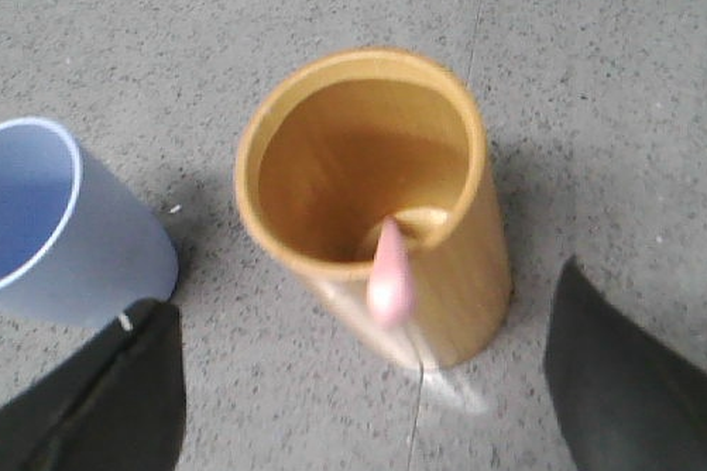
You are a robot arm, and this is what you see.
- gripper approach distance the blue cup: 0.205 m
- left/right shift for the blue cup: Left 0.159 m
